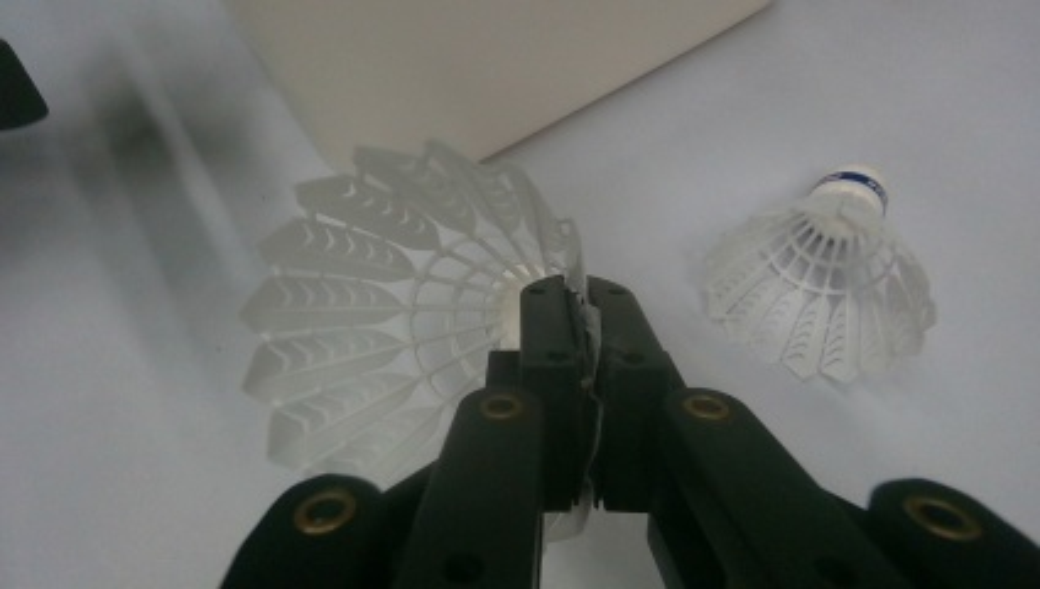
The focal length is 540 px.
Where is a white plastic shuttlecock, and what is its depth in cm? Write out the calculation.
Position in the image: (818, 281)
Endpoints: (776, 212), (862, 372)
Size in pixels = √((862 − 776)² + (372 − 212)²) = 182 px
Actual size ≈ 6.3 cm
Depth = focal length × actual size / size in pixels = 540 × 6.3 / 182 = 18.7 cm
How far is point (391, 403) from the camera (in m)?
0.157
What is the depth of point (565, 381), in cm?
7.9
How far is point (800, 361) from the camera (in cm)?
18.5
